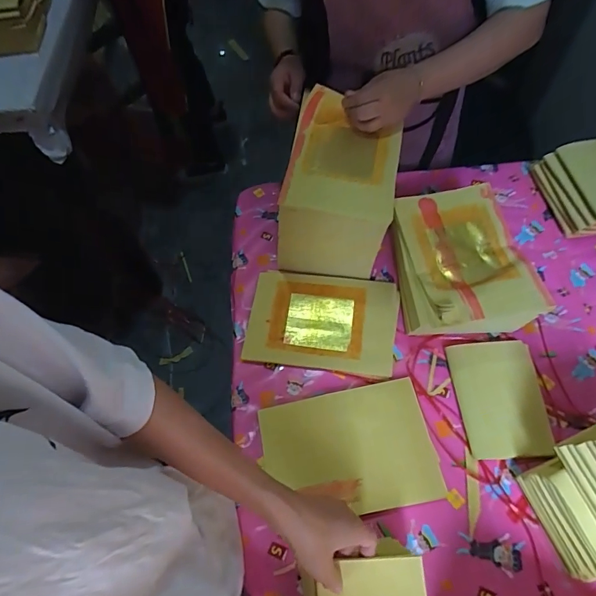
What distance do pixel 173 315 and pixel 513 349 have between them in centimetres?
121.8

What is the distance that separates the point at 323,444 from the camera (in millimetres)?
573

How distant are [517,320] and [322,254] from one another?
0.300 m

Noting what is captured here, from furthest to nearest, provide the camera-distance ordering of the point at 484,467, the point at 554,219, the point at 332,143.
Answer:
the point at 554,219 > the point at 332,143 > the point at 484,467

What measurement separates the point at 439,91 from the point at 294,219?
0.315 metres

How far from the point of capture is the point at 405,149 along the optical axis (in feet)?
2.731

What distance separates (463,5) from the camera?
60.7cm

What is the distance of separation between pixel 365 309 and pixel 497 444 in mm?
265

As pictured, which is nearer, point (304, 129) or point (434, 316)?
point (434, 316)

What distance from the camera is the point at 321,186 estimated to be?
1.975ft

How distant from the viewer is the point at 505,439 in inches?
22.16

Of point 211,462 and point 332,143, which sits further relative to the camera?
point 332,143

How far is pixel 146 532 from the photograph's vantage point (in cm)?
26.7

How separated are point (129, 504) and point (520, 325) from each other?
548 millimetres

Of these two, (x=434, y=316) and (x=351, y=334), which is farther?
(x=351, y=334)

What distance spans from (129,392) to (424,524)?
0.420 metres

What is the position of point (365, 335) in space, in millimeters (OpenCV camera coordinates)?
(107, 60, 662)

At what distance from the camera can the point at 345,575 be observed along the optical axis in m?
0.438

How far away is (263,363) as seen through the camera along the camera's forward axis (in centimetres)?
64.9

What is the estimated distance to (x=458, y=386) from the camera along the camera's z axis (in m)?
0.609

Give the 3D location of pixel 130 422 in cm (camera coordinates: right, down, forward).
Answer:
(-13.9, 10.4, 34.6)

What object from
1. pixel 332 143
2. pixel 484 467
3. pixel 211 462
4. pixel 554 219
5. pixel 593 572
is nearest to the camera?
pixel 211 462

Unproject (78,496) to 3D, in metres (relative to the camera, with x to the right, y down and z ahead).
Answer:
(-0.118, 0.107, 0.224)
